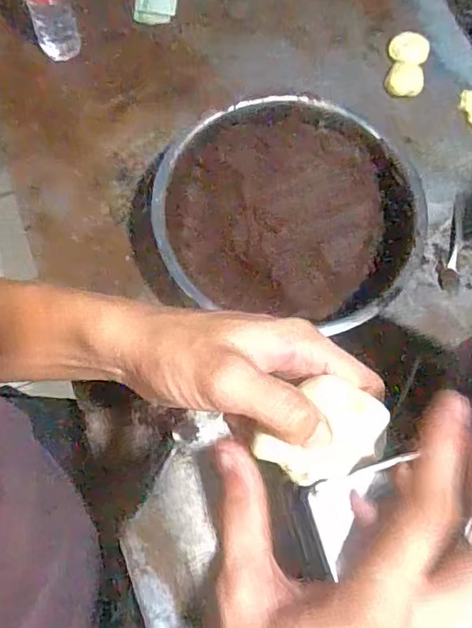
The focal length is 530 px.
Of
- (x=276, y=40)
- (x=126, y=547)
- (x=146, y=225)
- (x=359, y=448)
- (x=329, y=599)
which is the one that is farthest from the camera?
(x=276, y=40)

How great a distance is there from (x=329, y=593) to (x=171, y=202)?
602mm

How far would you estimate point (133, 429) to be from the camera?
728 mm

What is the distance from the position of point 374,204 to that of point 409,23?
0.422 meters

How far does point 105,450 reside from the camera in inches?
28.45

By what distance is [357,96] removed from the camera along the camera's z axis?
39.54 inches

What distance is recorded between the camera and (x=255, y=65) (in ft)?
3.197

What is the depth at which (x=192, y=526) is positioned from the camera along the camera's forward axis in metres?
0.691

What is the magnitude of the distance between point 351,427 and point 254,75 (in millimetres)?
880

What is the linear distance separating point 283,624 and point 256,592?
0.056ft

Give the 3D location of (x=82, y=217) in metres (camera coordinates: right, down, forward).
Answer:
(-0.240, -0.151, 0.834)

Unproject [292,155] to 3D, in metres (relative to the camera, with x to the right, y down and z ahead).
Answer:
(0.079, -0.220, 0.747)

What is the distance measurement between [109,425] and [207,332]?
1.681ft

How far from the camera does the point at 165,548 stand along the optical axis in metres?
0.684

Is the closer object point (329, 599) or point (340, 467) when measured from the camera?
point (329, 599)

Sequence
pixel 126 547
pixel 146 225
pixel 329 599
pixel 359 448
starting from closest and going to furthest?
pixel 329 599 → pixel 359 448 → pixel 126 547 → pixel 146 225

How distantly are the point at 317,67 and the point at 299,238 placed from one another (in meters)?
0.434

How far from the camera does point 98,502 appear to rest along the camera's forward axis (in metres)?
0.701

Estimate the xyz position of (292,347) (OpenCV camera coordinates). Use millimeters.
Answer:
(29, 17, 273)

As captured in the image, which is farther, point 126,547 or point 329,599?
point 126,547

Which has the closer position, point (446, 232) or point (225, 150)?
point (225, 150)

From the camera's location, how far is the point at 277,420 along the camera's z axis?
23.4 centimetres

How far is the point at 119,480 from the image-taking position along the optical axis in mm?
712
